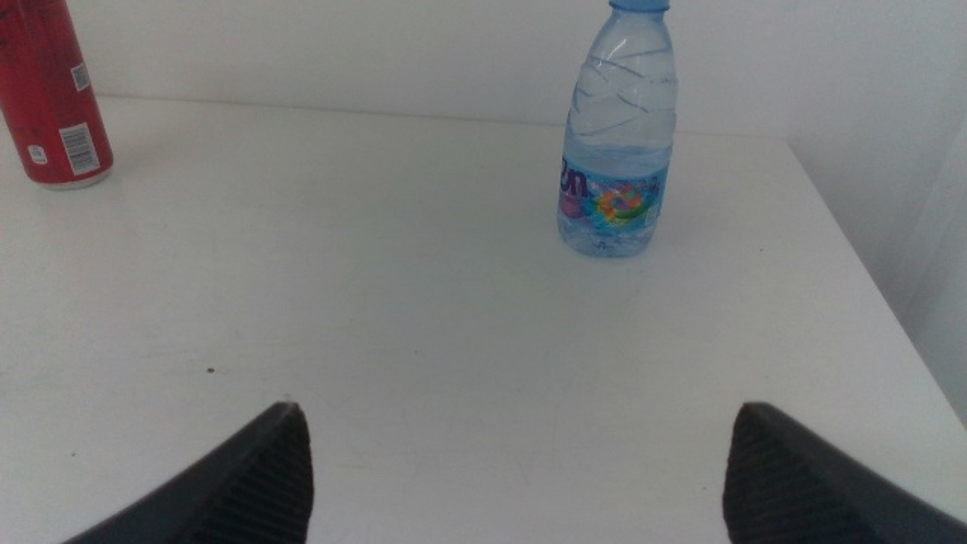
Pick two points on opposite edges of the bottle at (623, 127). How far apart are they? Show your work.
Physical span ≈ 6.1 cm
Endpoints: (568, 119), (671, 134)
Apparent span = √((671 − 568)² + (134 − 119)²) = 104 px
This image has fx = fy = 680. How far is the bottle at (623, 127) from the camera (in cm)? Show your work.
Distance = focal length × physical span ÷ apparent span = 680 × 6.1 ÷ 104 = 39.9 cm
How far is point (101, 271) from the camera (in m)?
0.410
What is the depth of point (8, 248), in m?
0.423
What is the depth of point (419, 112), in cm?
62.8
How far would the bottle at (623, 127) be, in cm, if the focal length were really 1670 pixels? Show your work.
Distance = focal length × physical span ÷ apparent span = 1670 × 6.1 ÷ 104 = 98.0 cm
